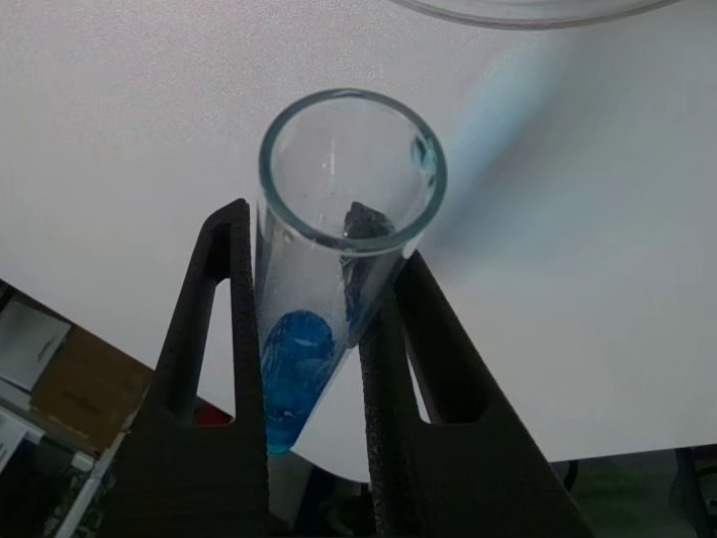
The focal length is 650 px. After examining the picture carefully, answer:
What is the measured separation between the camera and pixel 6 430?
2529 mm

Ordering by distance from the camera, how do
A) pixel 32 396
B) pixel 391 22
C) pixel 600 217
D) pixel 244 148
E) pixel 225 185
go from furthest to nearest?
pixel 32 396
pixel 225 185
pixel 244 148
pixel 600 217
pixel 391 22

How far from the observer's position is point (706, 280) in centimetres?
20.1

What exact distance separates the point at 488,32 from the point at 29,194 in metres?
0.24

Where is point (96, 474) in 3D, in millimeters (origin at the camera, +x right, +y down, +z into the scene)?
(-1120, 885, 2672)

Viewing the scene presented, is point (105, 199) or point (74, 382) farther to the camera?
point (74, 382)

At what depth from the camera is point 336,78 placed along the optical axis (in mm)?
183

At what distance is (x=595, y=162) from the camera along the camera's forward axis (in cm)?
18.0

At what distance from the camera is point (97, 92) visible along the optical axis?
0.22 m

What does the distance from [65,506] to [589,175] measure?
9.660 feet

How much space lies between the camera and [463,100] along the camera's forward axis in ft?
0.58

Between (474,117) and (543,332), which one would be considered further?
(543,332)

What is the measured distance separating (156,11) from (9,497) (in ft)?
9.40

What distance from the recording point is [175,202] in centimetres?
26.2

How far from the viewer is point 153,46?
7.64 inches

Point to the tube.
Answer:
(304, 341)

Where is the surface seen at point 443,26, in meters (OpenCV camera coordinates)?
(0.020, -0.058, 0.160)
